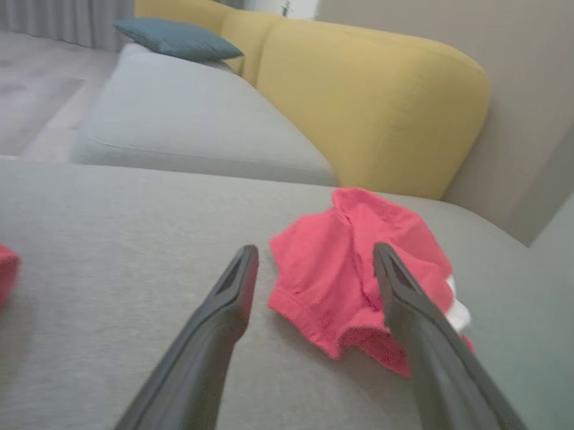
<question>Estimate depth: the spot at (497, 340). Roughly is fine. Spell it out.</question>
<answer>Two hundred seventy-nine millimetres.</answer>
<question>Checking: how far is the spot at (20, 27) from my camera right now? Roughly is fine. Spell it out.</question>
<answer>Two thousand seven hundred thirty-one millimetres.</answer>
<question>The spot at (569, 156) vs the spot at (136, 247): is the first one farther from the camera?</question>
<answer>Yes.</answer>
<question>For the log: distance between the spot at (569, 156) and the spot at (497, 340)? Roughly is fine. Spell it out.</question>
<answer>Six hundred thirty-six millimetres.</answer>
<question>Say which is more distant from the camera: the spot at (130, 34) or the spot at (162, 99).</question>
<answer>The spot at (130, 34).</answer>
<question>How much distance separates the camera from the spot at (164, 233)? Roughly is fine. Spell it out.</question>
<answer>Two hundred ninety millimetres.</answer>
